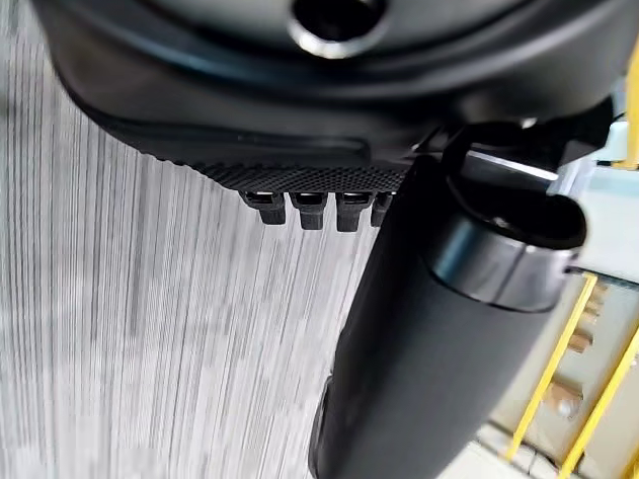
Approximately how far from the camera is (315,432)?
8.5 cm

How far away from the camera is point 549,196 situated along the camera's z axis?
0.05 metres

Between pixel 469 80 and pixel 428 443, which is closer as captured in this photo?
pixel 469 80

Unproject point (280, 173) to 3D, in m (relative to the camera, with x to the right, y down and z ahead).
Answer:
(-0.011, -0.018, 0.085)

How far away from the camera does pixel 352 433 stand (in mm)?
67

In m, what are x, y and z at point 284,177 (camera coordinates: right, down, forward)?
(-0.010, -0.018, 0.090)

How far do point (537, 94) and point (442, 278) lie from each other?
30 mm

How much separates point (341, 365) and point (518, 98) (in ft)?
0.20

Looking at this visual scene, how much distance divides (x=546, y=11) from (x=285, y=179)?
2.67 inches

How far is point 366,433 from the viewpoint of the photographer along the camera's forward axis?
65mm

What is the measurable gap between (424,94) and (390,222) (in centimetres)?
2.4

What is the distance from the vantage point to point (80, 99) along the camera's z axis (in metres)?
0.06

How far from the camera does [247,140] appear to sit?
57 millimetres

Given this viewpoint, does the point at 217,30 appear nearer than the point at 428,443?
Yes

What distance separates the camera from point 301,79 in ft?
0.15

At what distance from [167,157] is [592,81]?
0.248 ft

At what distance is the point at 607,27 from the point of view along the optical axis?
36 mm

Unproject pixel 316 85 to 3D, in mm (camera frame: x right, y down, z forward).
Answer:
(0, -22, 45)

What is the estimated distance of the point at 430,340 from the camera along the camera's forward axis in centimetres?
5.3

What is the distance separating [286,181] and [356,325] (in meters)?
0.05
